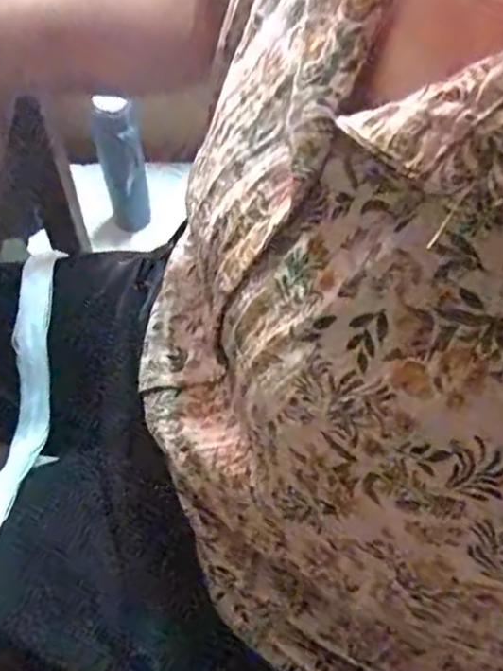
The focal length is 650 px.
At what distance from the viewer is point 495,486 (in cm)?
18.1

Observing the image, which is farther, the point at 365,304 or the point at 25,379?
the point at 25,379

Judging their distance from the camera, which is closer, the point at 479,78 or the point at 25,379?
the point at 479,78

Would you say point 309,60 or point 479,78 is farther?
point 309,60

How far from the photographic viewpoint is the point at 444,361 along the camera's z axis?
7.10 inches

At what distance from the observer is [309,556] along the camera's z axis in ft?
0.879

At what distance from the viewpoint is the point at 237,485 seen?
28.9 centimetres

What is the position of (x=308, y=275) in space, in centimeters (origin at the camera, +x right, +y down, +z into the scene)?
(2.0, -2.0, 22.6)

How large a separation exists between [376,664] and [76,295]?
1.222 ft

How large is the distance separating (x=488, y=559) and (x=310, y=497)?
0.064 metres

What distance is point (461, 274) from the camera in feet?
0.581

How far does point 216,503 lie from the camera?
31.9 cm

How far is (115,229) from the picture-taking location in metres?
1.099

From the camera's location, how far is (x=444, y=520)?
196 mm

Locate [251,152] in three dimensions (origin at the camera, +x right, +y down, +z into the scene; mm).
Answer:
(0, -75, 271)

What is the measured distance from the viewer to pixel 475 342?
17.4 cm

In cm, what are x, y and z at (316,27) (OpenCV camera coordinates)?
(2.2, -10.3, 22.5)

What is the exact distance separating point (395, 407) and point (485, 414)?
0.087ft

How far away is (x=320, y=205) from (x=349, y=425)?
0.077m

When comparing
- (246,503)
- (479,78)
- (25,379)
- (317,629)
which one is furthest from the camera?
(25,379)

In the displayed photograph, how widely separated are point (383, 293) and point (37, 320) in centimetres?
40.6

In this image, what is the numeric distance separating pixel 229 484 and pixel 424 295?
148mm

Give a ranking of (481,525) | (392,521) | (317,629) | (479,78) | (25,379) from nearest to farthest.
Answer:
(479,78)
(481,525)
(392,521)
(317,629)
(25,379)
